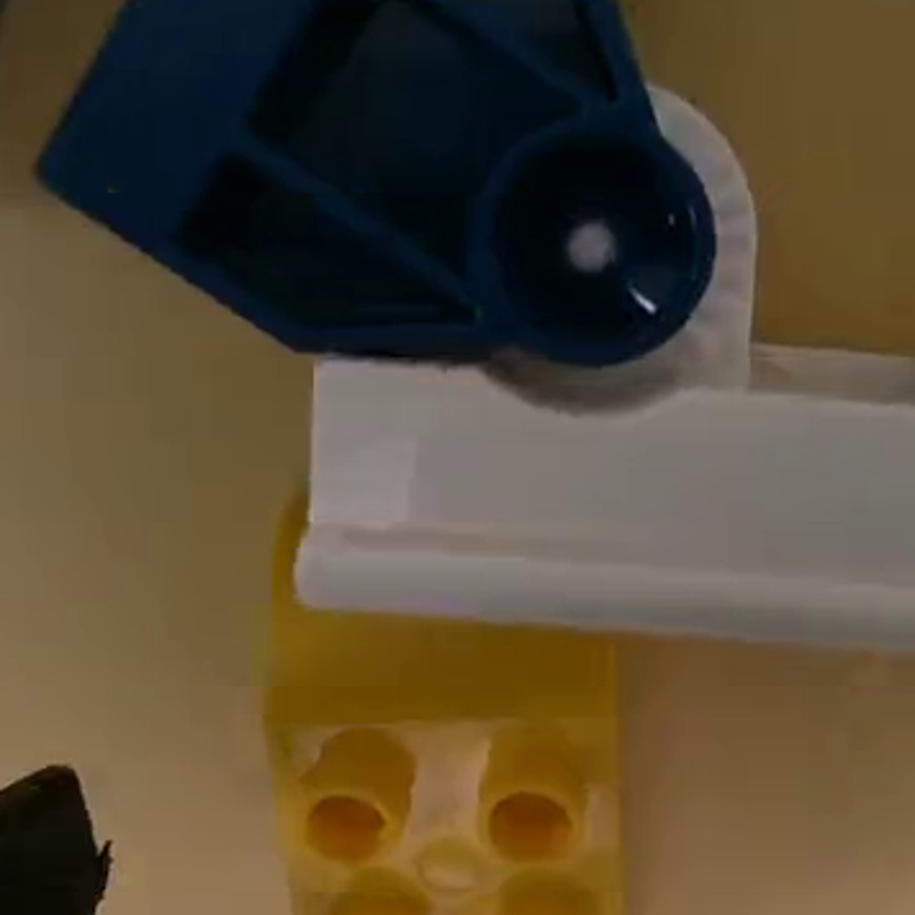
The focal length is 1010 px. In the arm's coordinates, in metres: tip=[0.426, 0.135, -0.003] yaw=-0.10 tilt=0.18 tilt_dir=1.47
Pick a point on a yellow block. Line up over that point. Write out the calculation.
Yellow block: pixel (453, 864)
Spot straight below the gripper: (587, 813)
Offset right in the picture: about -0.013 m
Offset up in the picture: about -0.005 m
Picture right, in the arm's axes = (cos(yaw), sin(yaw)) = (cos(-0.10), sin(-0.10)) = (0.995, -0.100)
Picture up, in the arm's axes = (-sin(yaw), cos(yaw)) = (0.100, 0.995)
Move = offset right * picture right + offset up * picture up = -0.013 * (0.995, -0.100) + (-0.005) * (0.100, 0.995) = (-0.013, -0.004) m
Target = tip + move = (0.426, 0.135) + (-0.013, -0.004) = (0.413, 0.131) m
Length of the move = sqrt((-0.013)^2 + (-0.004)^2) = 0.014 m
Lined up before the move (within 0.02 m)? 0.014 < 0.02, so yes
